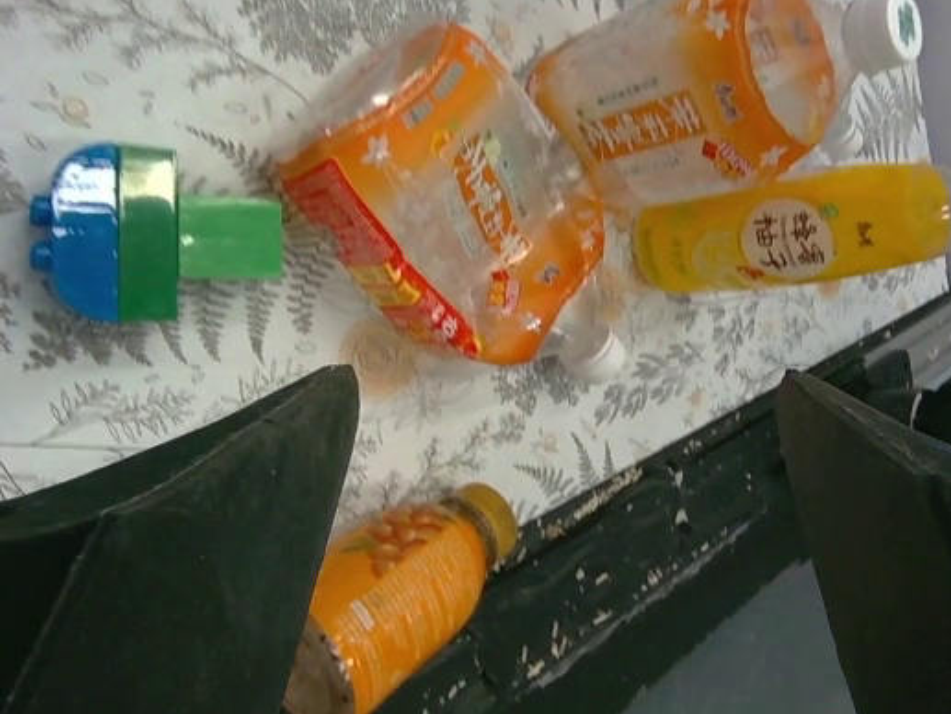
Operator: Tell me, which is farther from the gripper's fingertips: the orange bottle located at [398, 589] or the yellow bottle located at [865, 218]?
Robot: the yellow bottle
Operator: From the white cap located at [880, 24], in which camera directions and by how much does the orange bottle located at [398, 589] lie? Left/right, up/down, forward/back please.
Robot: 186 mm to the left, then 219 mm down, then 8 mm forward
